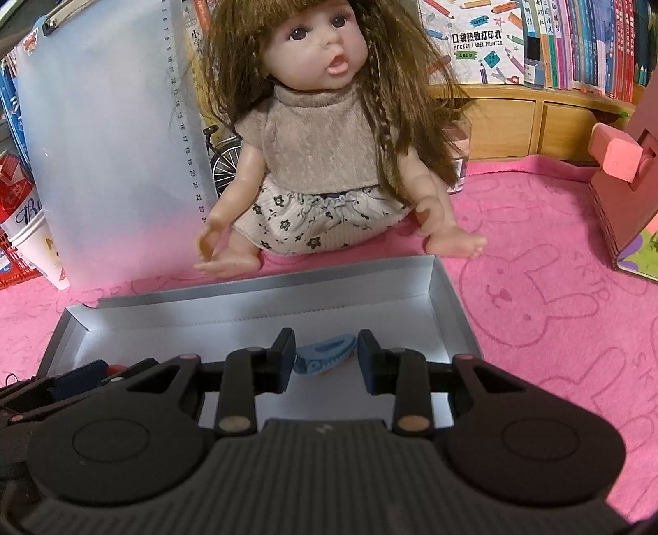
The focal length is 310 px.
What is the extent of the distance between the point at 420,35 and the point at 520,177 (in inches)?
7.39

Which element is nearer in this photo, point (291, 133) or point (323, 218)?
point (291, 133)

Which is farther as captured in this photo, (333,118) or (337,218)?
(337,218)

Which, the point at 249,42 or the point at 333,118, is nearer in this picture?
the point at 249,42

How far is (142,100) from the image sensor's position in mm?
198

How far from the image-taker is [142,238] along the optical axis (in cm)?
25.2

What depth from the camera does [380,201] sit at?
0.236m

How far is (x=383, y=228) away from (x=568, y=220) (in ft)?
0.598

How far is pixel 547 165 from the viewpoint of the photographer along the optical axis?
265 millimetres

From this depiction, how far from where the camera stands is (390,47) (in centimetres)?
16.5

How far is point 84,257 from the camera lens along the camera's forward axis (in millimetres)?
256

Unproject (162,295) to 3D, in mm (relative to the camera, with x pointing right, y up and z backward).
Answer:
(-112, -22, -189)

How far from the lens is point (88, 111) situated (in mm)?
196

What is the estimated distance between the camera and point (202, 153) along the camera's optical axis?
0.722ft

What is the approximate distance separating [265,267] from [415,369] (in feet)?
0.558

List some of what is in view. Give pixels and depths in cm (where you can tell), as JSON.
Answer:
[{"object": "pink cardboard toy house", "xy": [625, 197]}, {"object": "long-haired doll", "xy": [324, 164], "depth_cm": 21.7}, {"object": "blue hair clip", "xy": [325, 354], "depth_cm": 15.9}]

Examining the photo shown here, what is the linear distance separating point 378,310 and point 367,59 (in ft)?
0.539

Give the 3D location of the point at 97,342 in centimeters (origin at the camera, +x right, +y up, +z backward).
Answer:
(-19.2, -6.7, -19.9)
